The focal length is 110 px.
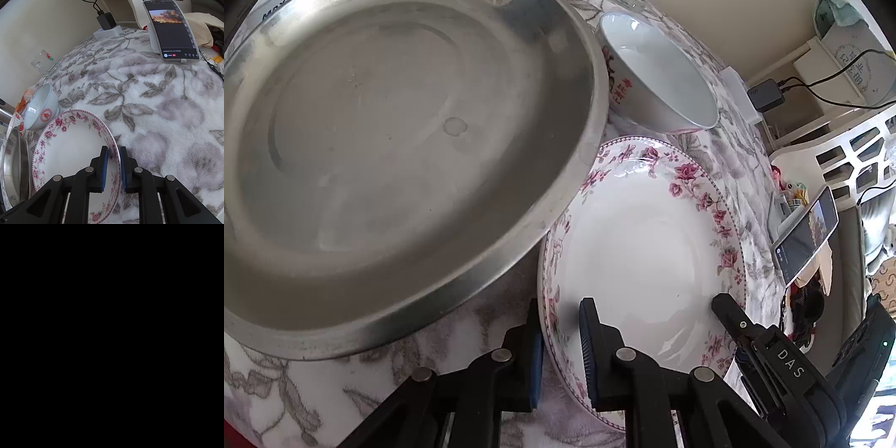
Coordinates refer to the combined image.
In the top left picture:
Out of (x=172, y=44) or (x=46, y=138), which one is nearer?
(x=172, y=44)

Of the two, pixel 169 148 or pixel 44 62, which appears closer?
pixel 169 148

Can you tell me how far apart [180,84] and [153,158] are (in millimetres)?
110

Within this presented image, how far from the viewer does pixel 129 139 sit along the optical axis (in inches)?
4.95

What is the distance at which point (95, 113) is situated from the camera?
16.7 cm

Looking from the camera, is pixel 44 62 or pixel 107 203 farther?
pixel 44 62

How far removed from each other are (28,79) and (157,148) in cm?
68.0

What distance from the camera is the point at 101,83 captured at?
0.636 feet

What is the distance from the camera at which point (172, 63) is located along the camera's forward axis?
0.150 metres

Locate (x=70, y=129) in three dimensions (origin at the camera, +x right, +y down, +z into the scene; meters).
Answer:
(-0.070, 0.029, 0.168)

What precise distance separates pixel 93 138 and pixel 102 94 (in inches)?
3.07

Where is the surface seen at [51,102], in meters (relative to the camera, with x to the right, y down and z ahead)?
(-0.112, -0.020, 0.175)

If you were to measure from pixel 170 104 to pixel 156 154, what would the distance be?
0.067m

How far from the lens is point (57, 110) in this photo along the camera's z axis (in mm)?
205

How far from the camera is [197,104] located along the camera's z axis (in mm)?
106

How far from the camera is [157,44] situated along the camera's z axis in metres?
0.152

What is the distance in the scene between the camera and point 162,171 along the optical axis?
9.2cm

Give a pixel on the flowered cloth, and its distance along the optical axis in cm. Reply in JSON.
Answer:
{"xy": [170, 120], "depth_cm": 11.4}
